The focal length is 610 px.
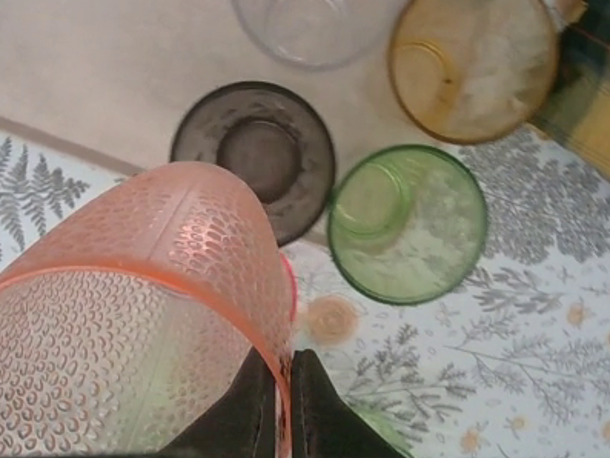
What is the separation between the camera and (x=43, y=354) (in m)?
0.152

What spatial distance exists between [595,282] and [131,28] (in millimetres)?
390

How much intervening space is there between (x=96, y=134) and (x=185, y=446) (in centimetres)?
38.5

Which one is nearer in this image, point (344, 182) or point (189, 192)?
point (189, 192)

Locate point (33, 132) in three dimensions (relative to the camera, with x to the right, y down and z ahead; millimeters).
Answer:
(-192, -67, 428)

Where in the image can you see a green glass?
(407, 223)

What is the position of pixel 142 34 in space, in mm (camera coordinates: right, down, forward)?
(-111, -132, 422)

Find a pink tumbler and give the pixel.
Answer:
(108,329)

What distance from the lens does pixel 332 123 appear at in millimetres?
438

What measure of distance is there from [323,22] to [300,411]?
1.220 ft

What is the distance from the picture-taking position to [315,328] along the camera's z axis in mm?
462

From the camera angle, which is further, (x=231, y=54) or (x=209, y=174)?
(x=231, y=54)

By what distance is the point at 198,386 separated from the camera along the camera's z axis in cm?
17.2

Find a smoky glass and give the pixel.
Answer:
(254, 146)

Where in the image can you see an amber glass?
(472, 56)

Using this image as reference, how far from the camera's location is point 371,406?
0.474 m

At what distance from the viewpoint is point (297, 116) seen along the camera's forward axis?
0.300m

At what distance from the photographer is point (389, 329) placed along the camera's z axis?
466 mm

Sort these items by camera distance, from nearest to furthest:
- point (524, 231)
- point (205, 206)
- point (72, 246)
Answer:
1. point (72, 246)
2. point (205, 206)
3. point (524, 231)

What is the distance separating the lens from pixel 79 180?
1.434 ft

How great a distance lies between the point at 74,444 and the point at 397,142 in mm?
339
